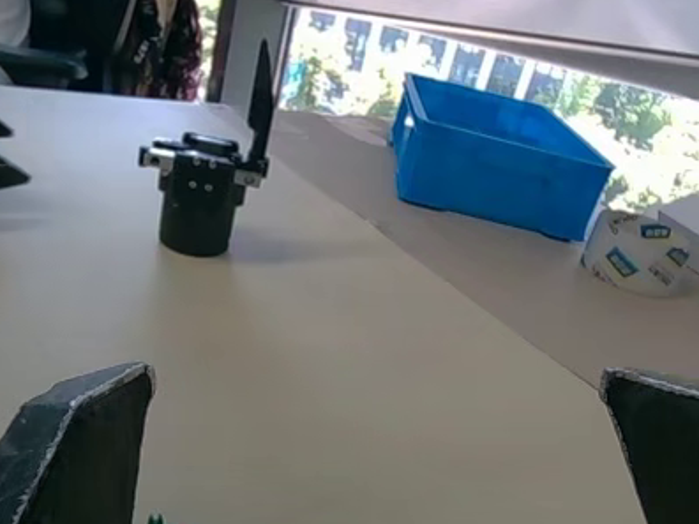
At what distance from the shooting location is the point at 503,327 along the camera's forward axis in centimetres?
43.3

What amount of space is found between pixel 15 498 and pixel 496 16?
113.9cm

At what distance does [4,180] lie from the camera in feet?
1.385

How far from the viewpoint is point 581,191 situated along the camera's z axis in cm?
63.9

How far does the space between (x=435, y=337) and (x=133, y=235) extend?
0.661ft

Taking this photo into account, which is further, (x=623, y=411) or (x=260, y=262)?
(x=260, y=262)

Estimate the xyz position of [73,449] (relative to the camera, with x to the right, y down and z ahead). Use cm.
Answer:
(-2.9, 2.0, 7.2)

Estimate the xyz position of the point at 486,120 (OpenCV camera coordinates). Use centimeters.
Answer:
(15.7, -16.1, 80.6)

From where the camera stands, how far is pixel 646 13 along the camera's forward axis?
0.942m

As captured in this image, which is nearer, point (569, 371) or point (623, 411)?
point (623, 411)

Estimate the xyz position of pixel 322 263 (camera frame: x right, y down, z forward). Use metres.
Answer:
(-0.018, 0.002, 0.462)

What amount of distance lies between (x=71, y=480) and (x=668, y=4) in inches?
40.27

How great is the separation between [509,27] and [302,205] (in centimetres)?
66.1

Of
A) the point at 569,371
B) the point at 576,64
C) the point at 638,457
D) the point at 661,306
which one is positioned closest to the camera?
the point at 638,457

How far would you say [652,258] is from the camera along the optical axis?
56.7cm

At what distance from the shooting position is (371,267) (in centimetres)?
47.6

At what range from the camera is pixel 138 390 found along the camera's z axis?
0.314ft

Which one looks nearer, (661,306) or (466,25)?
(661,306)

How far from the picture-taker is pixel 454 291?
46.9 cm

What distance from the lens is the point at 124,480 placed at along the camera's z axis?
8.8 centimetres

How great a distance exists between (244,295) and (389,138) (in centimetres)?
48.0

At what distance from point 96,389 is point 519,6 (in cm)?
110.2

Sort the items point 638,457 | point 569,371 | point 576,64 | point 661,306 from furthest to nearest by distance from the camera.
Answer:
point 576,64 → point 661,306 → point 569,371 → point 638,457
